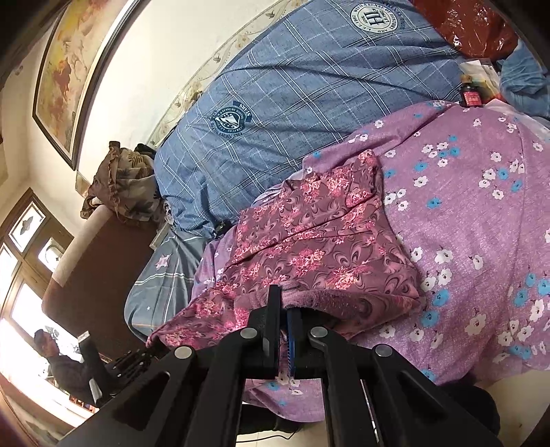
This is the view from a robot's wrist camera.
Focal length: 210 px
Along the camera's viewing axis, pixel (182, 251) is 74 cm out.
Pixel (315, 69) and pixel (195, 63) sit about 62 cm from each other.
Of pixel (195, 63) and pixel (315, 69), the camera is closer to pixel (315, 69).
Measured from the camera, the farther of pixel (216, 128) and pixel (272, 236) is pixel (216, 128).
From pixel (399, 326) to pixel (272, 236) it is 31 cm.
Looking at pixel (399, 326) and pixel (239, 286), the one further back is pixel (239, 286).
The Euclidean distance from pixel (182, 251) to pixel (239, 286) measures 40 cm.
